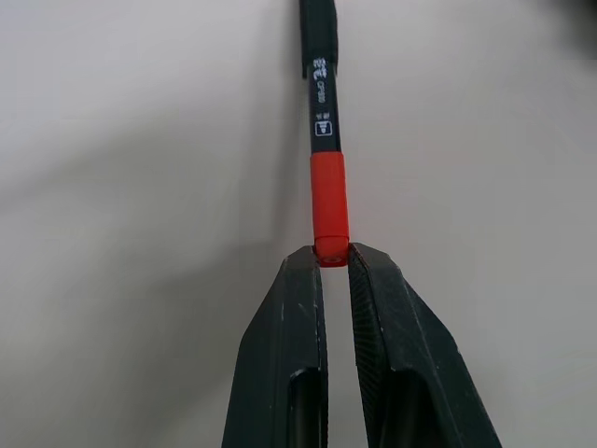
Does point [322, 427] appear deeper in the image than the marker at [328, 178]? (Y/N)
N.
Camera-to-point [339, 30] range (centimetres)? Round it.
Around 14 cm.
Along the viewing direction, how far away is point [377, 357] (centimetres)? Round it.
6 cm.
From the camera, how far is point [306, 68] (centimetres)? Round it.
Point [306, 68] sits about 12 cm away.
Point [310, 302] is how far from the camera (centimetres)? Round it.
Point [310, 302] sits about 7 cm away.
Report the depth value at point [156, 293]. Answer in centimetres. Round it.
11 cm from the camera.
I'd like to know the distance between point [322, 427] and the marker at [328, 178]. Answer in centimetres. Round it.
It comes to 6 cm.
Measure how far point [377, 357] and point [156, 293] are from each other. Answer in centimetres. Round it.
Somewhere around 8 cm.
